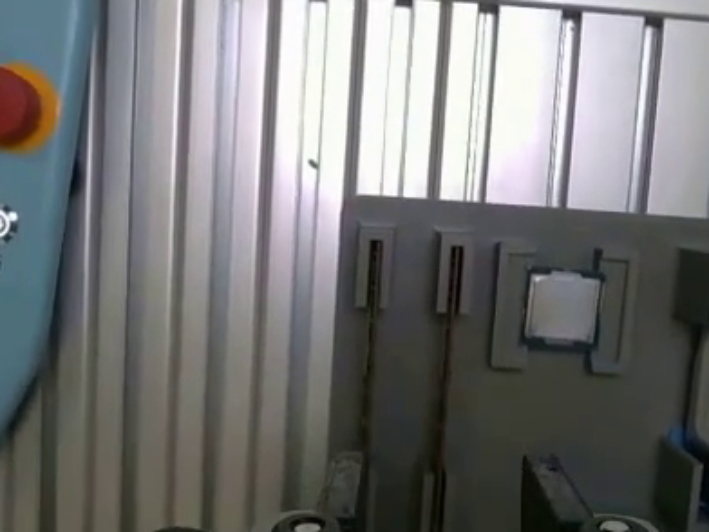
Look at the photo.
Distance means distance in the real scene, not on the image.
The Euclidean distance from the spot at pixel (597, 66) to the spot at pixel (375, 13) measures 0.107 metres.
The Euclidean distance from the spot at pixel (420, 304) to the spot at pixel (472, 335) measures 0.029 metres.
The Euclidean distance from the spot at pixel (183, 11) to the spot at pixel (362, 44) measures 0.084 metres.
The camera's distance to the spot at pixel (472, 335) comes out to 0.334 metres.
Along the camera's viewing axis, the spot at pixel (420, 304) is 0.334 metres out.
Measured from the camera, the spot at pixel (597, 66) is 0.331 metres away.
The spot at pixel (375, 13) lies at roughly 0.332 metres from the camera.
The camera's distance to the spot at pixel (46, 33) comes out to 0.304 metres.
